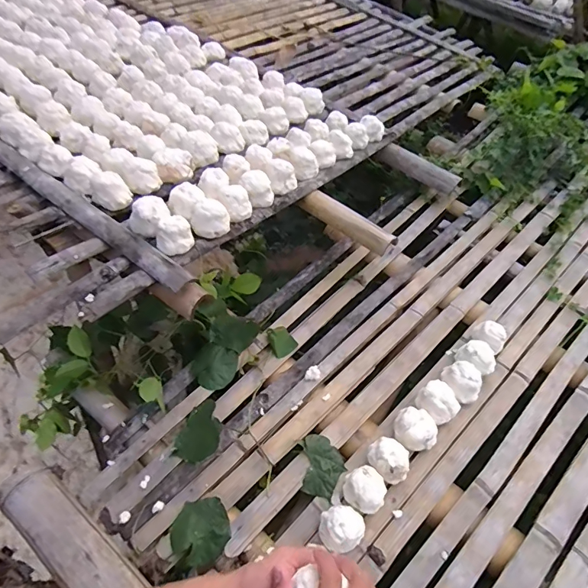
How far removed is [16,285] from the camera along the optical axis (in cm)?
139.3

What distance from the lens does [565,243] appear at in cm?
109.0

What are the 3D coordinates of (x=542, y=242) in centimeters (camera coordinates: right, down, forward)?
(64.4, -13.3, 109.3)

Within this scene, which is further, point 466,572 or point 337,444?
point 337,444

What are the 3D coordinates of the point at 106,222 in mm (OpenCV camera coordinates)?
(-340, -130, 799)

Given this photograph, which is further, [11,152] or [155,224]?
[11,152]

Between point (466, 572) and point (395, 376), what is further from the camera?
point (395, 376)

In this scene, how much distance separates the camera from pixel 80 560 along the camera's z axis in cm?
62.5

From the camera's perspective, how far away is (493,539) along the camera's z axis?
684 millimetres

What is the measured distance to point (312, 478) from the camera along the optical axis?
0.740 m

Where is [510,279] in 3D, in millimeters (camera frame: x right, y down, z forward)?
(525, -34, 1024)

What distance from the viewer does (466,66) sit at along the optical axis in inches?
63.32

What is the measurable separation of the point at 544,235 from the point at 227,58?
1044 mm

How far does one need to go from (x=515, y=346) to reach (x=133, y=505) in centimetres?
79.7

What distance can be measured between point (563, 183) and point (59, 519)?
56.42 inches

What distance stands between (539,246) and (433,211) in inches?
11.10

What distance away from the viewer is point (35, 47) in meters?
1.192

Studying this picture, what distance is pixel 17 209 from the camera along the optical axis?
81.1cm

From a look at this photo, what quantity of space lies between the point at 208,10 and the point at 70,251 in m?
1.329

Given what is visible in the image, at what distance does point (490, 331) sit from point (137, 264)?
0.698m

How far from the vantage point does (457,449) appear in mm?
775

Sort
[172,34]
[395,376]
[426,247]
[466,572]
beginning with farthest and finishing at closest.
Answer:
[172,34] → [426,247] → [395,376] → [466,572]

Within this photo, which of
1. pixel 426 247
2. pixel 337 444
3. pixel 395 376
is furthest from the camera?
pixel 426 247
